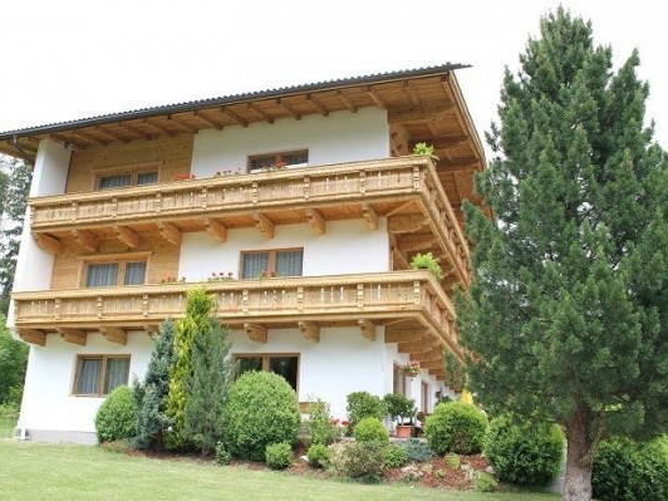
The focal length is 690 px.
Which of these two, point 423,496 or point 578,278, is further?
point 423,496

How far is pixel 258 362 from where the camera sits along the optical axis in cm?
2248

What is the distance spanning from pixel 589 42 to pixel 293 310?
1111cm

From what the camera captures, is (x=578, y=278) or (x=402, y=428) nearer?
(x=578, y=278)

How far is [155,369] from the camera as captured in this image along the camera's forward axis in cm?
1964

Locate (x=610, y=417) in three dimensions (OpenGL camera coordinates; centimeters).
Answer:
(450, -272, -1125)

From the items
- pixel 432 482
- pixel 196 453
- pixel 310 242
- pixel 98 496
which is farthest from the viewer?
pixel 310 242

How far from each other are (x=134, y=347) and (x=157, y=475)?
10.3 metres

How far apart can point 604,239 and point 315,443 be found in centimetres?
1021

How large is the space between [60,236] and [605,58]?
68.5 ft

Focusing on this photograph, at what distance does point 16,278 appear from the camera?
2530 centimetres

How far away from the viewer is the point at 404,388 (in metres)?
23.9

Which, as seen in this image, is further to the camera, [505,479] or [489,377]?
[505,479]

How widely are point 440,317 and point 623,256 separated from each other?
36.9 ft

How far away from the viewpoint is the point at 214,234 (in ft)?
77.5

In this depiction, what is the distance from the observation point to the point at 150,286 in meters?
22.5

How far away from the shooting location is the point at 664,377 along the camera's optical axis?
10906 mm

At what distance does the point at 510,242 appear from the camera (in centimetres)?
1265

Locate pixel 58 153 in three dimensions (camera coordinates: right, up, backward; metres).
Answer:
(-11.02, 3.87, -27.66)

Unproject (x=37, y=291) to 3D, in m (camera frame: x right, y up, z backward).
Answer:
(-10.34, -1.44, -24.08)

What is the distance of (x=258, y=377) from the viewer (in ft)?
63.0

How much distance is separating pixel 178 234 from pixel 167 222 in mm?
905

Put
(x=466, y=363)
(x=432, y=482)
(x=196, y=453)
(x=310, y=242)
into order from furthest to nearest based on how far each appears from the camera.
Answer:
(x=310, y=242) > (x=196, y=453) > (x=432, y=482) > (x=466, y=363)
